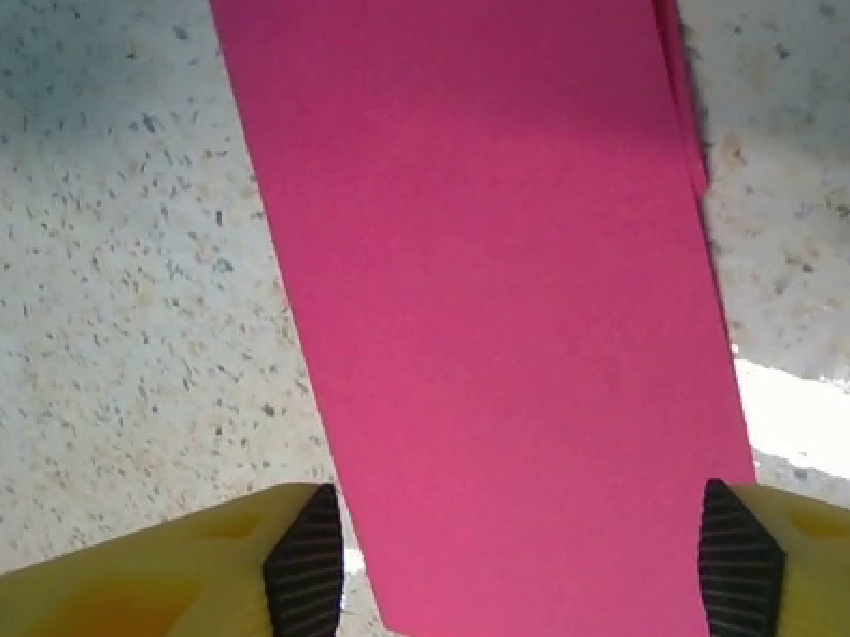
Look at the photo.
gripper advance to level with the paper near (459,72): 8 cm
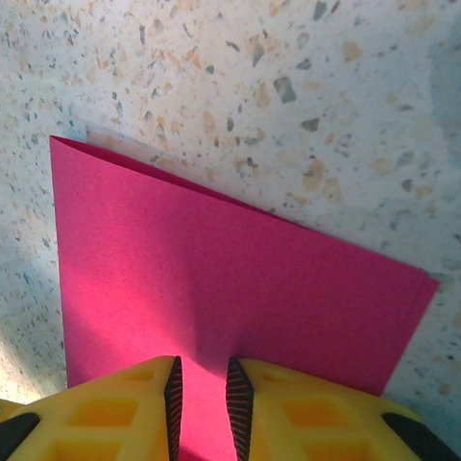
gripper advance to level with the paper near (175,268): 1 cm
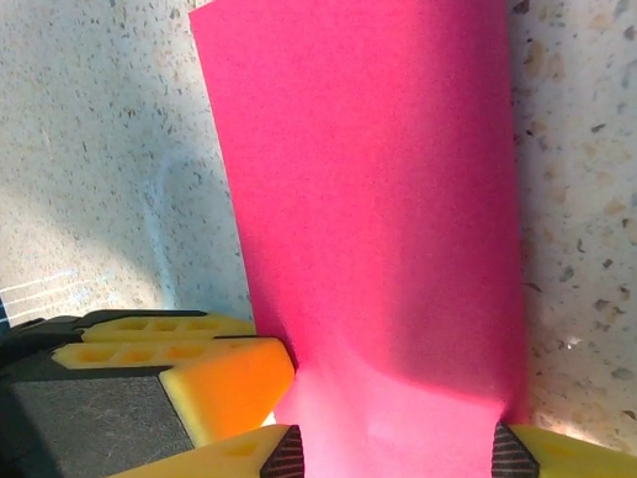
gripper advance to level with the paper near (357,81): 4 cm
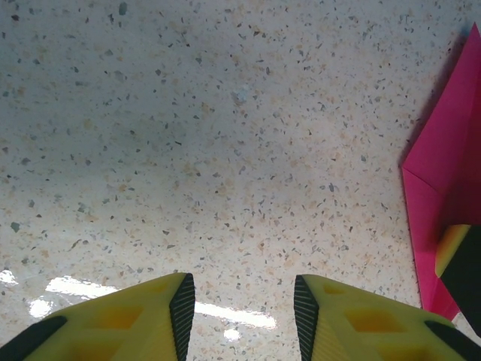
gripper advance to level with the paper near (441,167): 11 cm
